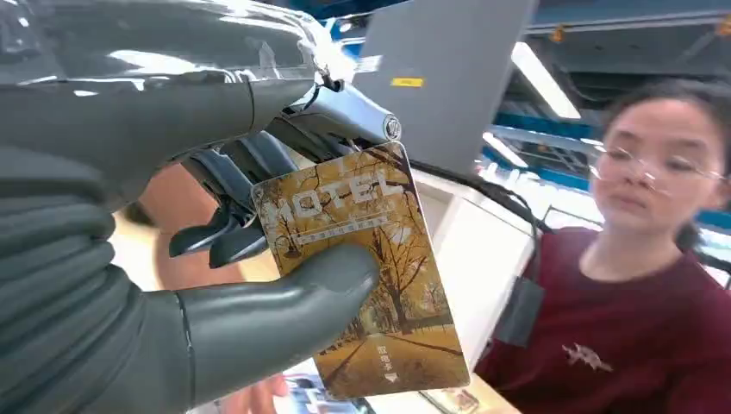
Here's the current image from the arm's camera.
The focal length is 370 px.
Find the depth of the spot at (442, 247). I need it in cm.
47.3
